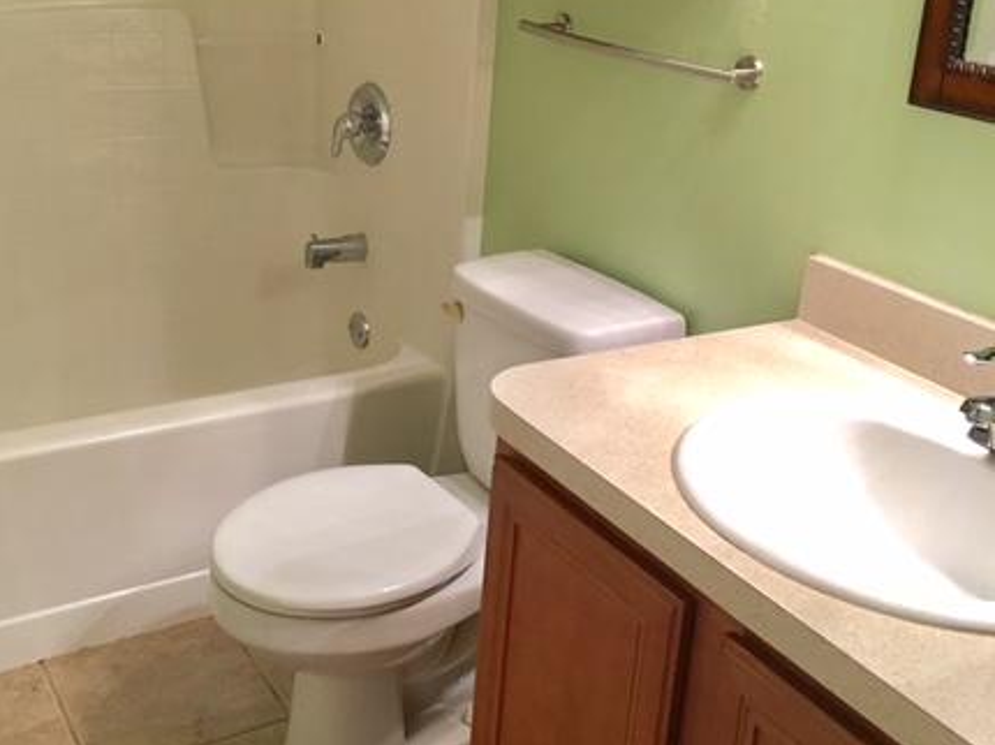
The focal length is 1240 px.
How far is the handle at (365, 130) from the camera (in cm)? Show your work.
Edge pixels: (368, 82), (368, 167)
Physical span: about 18.5 cm
Span in the image = 167 - 82 = 85 px
Depth = focal length * physical span / span in the image = 1240 * 18.5 / 85 = 269.9 cm
